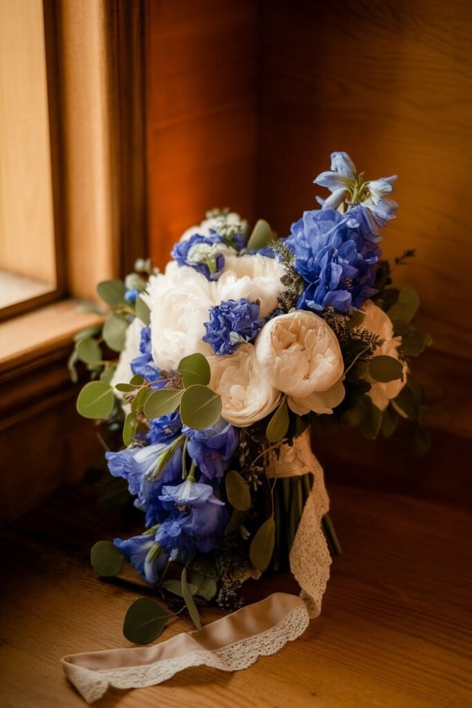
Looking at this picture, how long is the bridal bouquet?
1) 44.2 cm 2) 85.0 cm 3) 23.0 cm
1)
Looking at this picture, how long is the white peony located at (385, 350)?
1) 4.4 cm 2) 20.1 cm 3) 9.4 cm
3)
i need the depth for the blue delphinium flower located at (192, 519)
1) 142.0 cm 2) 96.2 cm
2)
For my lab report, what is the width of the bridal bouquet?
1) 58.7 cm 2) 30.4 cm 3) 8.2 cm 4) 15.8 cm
2)
